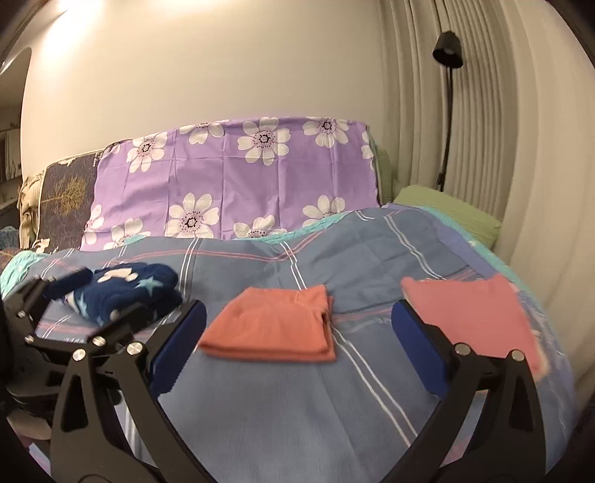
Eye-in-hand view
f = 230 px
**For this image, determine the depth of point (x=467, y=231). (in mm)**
598 mm

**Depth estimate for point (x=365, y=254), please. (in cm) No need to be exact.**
59 cm

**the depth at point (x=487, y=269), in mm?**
454 mm

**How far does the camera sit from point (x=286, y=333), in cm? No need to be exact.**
32 cm

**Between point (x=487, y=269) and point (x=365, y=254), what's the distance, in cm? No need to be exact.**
36 cm

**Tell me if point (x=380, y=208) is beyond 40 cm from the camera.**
yes

